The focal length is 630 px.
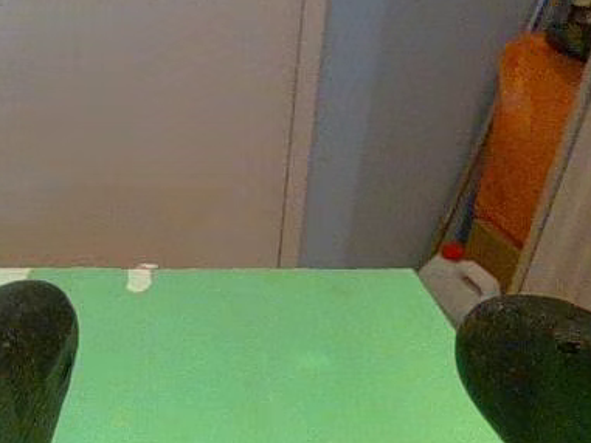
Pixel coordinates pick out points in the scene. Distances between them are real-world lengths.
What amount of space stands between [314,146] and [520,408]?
0.91 meters

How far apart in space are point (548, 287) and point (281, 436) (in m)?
0.58

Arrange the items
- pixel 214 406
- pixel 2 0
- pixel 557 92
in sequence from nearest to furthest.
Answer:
1. pixel 214 406
2. pixel 2 0
3. pixel 557 92

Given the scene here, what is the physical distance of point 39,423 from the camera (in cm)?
8.1

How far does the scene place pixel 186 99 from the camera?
90.3cm

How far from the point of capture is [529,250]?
2.807 feet

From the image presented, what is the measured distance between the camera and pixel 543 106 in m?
0.91

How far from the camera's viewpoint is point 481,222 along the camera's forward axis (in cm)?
105.1

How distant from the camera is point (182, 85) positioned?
89.4 cm

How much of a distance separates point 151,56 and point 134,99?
64 millimetres

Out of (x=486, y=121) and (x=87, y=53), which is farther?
(x=486, y=121)

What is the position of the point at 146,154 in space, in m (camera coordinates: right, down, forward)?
(-0.219, -0.098, 0.911)

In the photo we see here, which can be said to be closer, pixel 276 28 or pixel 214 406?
pixel 214 406

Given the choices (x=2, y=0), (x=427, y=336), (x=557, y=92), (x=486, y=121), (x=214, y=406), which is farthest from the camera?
(x=486, y=121)

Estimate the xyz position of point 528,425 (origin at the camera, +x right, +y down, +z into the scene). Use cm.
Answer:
(3.2, 2.9, 8.9)

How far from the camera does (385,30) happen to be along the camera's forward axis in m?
0.96

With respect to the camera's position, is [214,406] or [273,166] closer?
[214,406]

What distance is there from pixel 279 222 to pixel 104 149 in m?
0.30

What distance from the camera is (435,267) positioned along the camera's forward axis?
1043 millimetres

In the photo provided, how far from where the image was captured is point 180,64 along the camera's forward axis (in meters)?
0.88

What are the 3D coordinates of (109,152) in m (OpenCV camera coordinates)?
(-0.270, -0.099, 0.894)

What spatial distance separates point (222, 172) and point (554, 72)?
481 mm

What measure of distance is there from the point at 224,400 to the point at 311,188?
0.67 metres
